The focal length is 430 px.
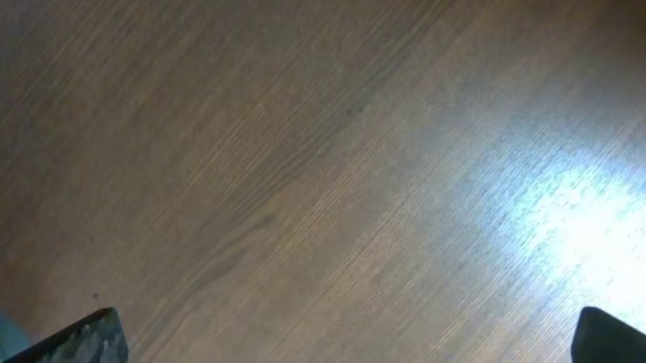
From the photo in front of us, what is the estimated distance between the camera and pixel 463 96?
349 mm

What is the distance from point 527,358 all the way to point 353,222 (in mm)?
208

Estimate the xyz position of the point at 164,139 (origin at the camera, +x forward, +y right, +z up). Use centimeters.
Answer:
(34.4, -12.2, 3.3)

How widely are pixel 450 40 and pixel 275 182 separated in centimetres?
18.2

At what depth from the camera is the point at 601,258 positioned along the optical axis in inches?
14.74

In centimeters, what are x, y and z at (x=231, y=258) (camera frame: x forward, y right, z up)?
(36.0, -7.4, -6.2)

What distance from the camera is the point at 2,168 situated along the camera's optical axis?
0.343 metres

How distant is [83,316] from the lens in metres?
0.362

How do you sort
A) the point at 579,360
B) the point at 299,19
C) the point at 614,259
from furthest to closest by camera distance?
the point at 614,259, the point at 299,19, the point at 579,360

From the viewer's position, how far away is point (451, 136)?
0.353 m

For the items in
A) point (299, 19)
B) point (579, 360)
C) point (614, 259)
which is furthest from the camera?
point (614, 259)

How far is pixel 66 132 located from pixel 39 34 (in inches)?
2.92

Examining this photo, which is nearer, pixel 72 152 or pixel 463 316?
pixel 72 152

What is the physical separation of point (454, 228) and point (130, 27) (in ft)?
0.993

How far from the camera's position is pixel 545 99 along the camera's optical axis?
0.352m

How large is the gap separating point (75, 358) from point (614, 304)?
442mm

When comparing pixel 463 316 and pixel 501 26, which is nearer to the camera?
pixel 501 26

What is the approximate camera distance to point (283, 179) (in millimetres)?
353

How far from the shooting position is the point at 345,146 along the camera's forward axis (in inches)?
13.81

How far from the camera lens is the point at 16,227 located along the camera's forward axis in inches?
13.77

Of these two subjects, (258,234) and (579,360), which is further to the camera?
(258,234)

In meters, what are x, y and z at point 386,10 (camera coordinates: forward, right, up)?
(0.337, 0.051, 0.136)

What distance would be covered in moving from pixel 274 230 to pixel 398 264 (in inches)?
4.28
